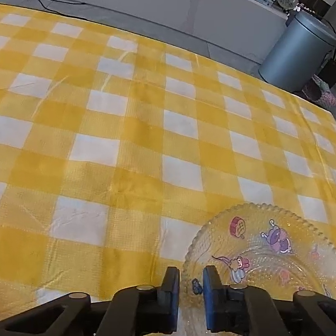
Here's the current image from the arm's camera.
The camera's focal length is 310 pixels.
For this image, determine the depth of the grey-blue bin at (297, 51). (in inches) Approx. 51.4 in.
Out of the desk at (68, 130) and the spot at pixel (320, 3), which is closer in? The desk at (68, 130).
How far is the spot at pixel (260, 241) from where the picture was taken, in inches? Approx. 7.5 in.
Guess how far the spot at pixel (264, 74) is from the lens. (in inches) Approx. 57.9 in.
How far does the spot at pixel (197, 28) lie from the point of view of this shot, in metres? Approx. 1.443 m.
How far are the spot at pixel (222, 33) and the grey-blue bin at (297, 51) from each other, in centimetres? Approx. 39.0 cm.
